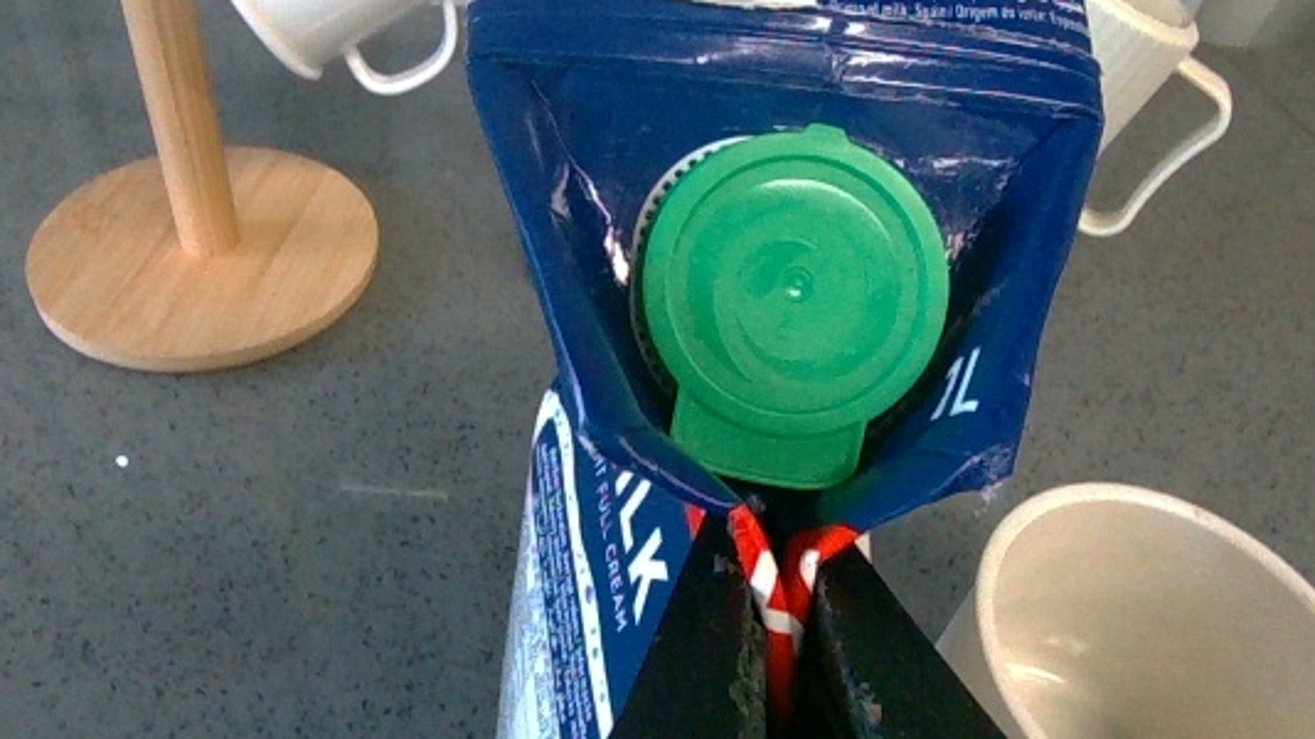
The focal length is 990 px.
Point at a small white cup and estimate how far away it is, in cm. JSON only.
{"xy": [1141, 25], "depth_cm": 33.9}
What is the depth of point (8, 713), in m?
0.254
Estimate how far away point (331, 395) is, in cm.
35.2
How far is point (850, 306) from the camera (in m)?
0.095
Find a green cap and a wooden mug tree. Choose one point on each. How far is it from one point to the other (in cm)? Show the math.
Green cap: at (791, 254), depth ≈ 9.5 cm
Wooden mug tree: at (205, 254), depth ≈ 37.6 cm
Difference across the image ≈ 18.7 cm
Depth difference = 37.6 - 9.5 = 28.1 cm
Distance = sqrt(difference across the image^2 + depth difference^2) = sqrt(18.7^2 + 28.1^2) = 33.8 cm
